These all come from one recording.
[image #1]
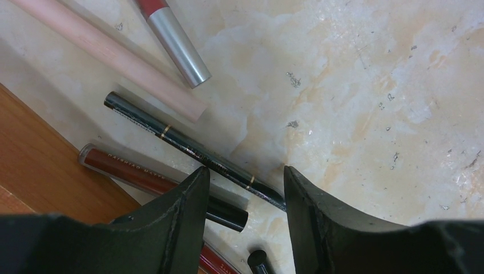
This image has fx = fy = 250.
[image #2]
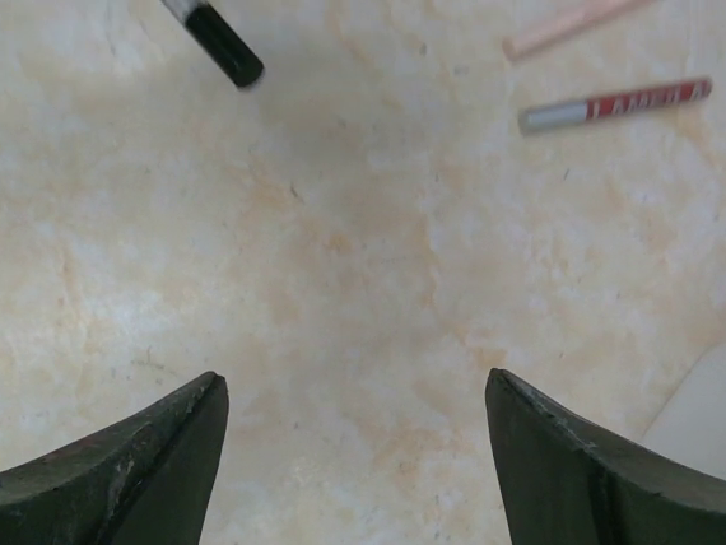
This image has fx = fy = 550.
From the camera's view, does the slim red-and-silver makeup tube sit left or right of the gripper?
right
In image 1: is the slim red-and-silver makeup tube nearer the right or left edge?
left
